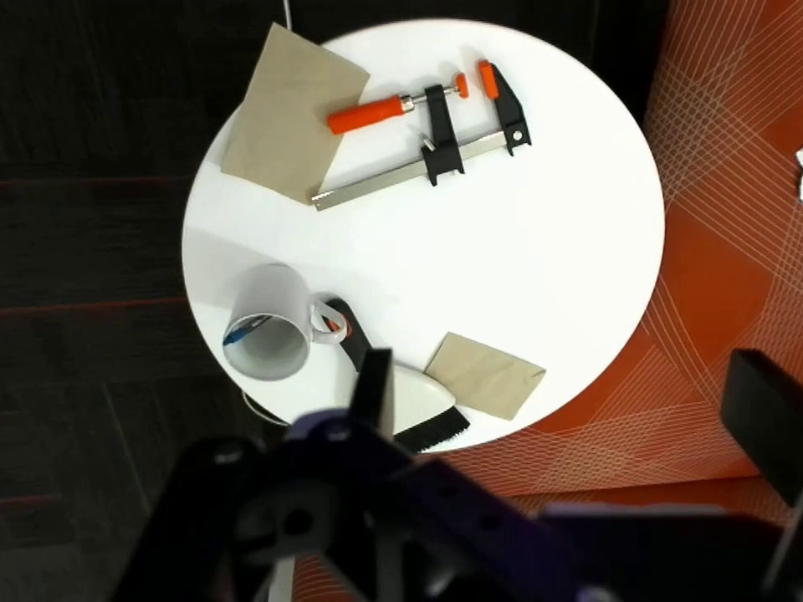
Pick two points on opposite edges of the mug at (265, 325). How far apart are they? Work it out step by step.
Real size ≈ 12.1 cm
Edges: (225, 356), (310, 292)
Size in the image = √((310 − 225)² + (356 − 292)²) = 106 px
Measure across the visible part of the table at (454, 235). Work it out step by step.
Real size ≈ 59.3 cm
Edges: (194, 183), (657, 277)
Size in the image = √((657 − 194)² + (277 − 183)²) = 472 px
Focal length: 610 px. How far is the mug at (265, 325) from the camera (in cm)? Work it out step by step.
Distance = focal length × real size / size in the image = 610 × 12.1 / 106 = 69.6 cm
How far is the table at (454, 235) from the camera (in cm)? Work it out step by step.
Distance = focal length × real size / size in the image = 610 × 59.3 / 472 = 76.6 cm
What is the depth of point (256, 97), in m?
0.632
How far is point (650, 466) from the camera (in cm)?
139.2
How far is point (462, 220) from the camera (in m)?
0.743
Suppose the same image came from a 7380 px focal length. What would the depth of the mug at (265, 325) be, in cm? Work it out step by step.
Distance = focal length × real size / size in the image = 7380 × 12.1 / 106 = 842.4 cm
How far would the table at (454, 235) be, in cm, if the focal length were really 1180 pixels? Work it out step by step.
Distance = focal length × real size / size in the image = 1180 × 59.3 / 472 = 148.2 cm
